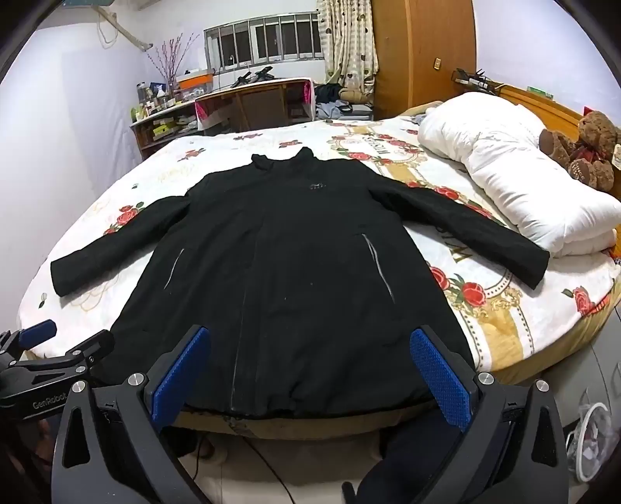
How far is the spot at pixel <153, 351> from me, looking through this camera?
Around 10.4 inches.

Now determine: the spot at pixel <282, 332> or the spot at pixel <157, 164>, which is farther from the camera?
The spot at pixel <157, 164>.

In the actual world, the spot at pixel <157, 164> is how far from the spot at pixel <307, 56>?
Around 67.3 inches.

Looking at this photo, what's the depth of the spot at pixel <307, 56>?
Around 62.7 inches.

What's the camera depth reading for the spot at pixel <179, 389>?
Around 3.0 inches.

distance camera the spot at pixel <197, 260>
Around 15.5 inches.

Estimate depth: the spot at pixel <242, 348>.
Around 10.7 inches.

